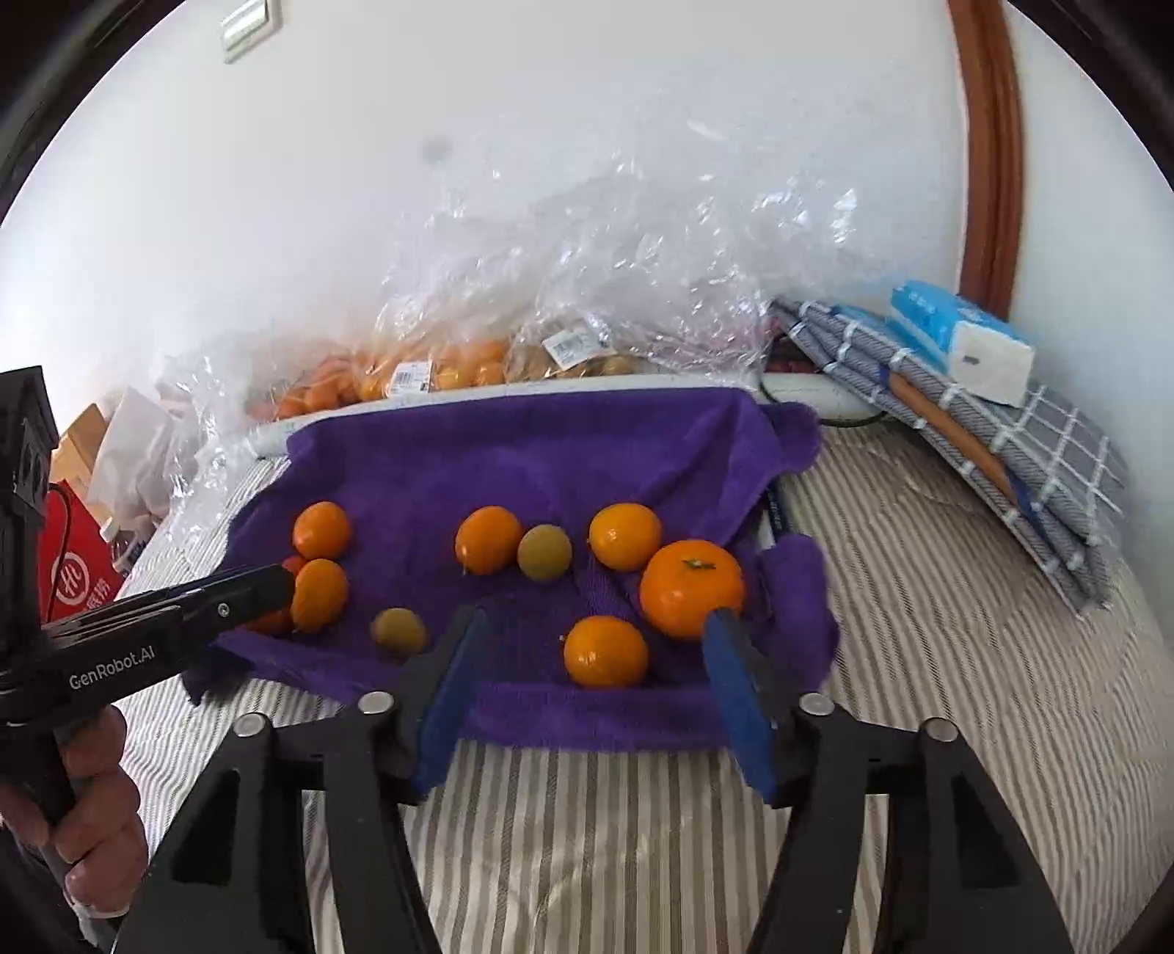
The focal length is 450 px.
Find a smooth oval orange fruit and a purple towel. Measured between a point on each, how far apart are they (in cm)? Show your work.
Smooth oval orange fruit: at (605, 650), depth ≈ 16.4 cm
Purple towel: at (698, 455), depth ≈ 26.2 cm
Difference across the image ≈ 10.1 cm
Depth difference = 26.2 − 16.4 = 9.8 cm
Straight-line distance = √(difference across the image² + depth difference²) = √(10.1² + 9.8²) = 14.1 cm
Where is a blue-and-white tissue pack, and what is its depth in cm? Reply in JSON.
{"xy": [952, 332], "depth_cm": 24.1}
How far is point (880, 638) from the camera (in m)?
0.176
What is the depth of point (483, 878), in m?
0.123
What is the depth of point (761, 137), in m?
0.307
